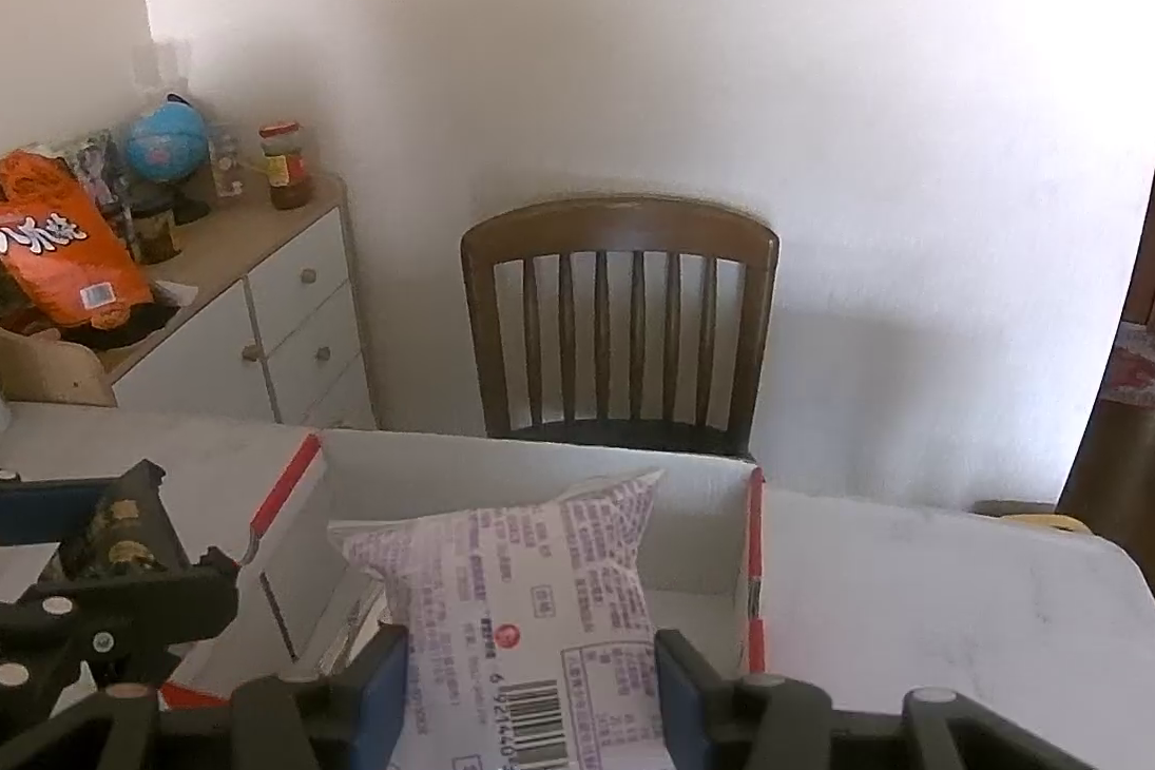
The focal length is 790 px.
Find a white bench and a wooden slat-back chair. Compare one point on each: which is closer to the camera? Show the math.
White bench: pixel (954, 614), depth ~ 46.7 cm
Wooden slat-back chair: pixel (617, 330), depth ~ 119.1 cm
Depths: 46.7 < 119.1
Closer: white bench
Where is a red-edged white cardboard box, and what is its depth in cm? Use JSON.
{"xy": [747, 574], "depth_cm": 39.4}
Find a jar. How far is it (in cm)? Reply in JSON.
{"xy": [284, 153], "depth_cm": 110.3}
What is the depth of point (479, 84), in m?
1.059
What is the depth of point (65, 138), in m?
0.972
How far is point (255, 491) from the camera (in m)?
0.611
